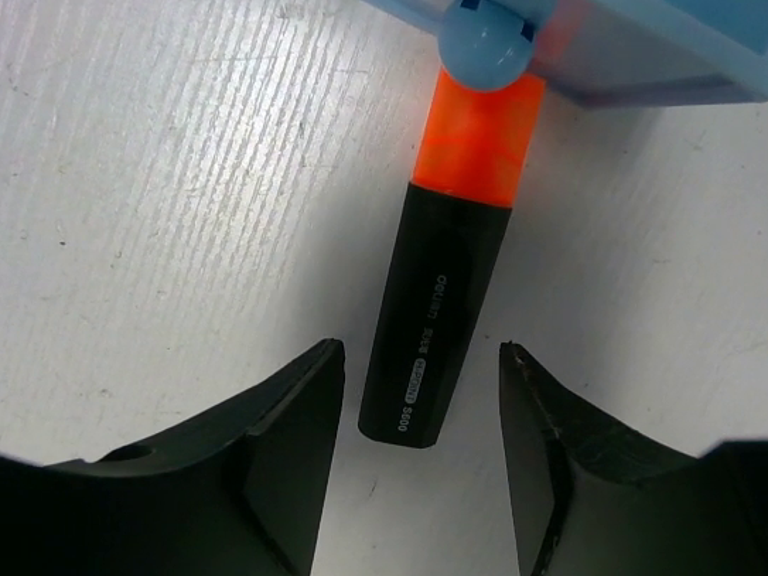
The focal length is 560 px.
claw tip to the light blue bin at <676, 17> distance (cm): 10.0
